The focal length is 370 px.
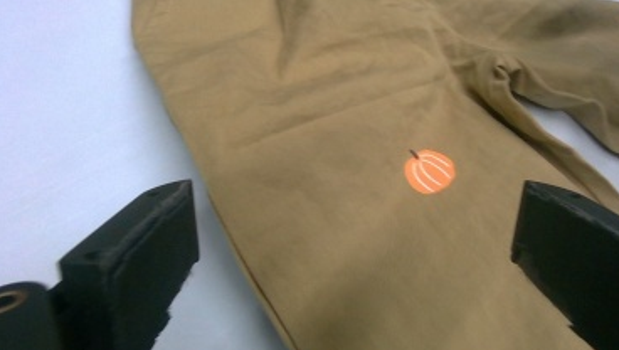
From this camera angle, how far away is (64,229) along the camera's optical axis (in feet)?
0.486

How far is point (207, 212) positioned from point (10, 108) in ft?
0.365

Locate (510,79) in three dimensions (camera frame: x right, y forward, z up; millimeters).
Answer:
(112, 199, 53)

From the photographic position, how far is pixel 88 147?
0.170 meters

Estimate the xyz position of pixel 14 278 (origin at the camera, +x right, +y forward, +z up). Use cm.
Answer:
(-10.8, 13.7, -3.8)

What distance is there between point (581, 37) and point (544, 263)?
0.810 ft

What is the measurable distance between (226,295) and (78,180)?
8.3cm

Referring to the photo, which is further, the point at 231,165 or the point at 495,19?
the point at 495,19

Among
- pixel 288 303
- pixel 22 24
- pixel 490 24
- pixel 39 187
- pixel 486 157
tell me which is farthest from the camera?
pixel 490 24

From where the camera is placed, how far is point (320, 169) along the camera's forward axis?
0.155 m

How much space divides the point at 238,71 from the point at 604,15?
27.1cm

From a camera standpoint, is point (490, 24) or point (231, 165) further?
point (490, 24)

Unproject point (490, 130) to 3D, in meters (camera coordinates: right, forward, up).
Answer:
(0.098, 0.194, 0.024)

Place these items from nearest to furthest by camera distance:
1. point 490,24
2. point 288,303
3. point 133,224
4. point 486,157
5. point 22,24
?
point 133,224, point 288,303, point 486,157, point 22,24, point 490,24

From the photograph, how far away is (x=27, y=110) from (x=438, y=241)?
202mm

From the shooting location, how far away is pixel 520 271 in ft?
0.513

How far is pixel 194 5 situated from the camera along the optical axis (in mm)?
212

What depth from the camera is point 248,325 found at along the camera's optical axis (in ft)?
0.444

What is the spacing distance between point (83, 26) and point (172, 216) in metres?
0.195

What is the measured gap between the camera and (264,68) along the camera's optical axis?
18.3 centimetres

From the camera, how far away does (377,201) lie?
163 millimetres

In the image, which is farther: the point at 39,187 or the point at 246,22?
the point at 246,22

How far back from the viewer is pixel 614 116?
0.654ft
